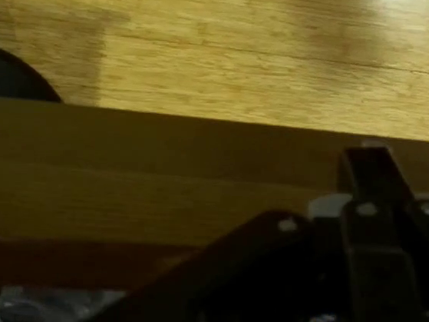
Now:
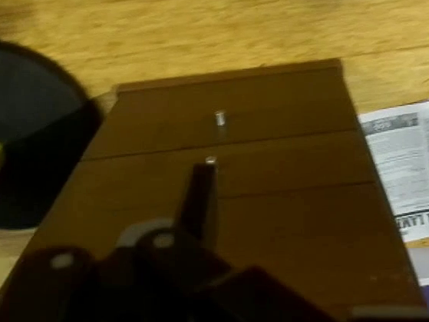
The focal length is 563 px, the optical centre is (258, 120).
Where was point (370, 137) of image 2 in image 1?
hidden
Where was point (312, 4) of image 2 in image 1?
[315, 86]
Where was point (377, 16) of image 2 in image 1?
[369, 111]
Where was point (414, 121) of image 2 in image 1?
hidden
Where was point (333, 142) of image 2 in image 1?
hidden
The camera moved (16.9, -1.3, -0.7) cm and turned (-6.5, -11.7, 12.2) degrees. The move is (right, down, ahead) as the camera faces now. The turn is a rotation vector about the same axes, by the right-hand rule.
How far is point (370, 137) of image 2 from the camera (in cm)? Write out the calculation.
Same point in image 1: hidden, so can't triangulate
Depth by eye ≈ 98.4 cm
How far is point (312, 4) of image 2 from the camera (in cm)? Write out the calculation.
Same point in image 1: (315, 86)
Lens distortion: small
Without the rotation = (315, 86) rotated by (6.5, 11.7, -12.2) degrees = (420, -6)
Disparity in x = 420 − 312 = 108 px
Pixels from centre = 420 − 258 = 162 px
Depth = (focal length × move right − pixels from centre × move ahead) / disparity = (563 × 16.9 − 162 × (-0.7)) / 108 = (9514.7 − (-113.4)) / 108 = 9628.1 / 108 = 89.1 cm
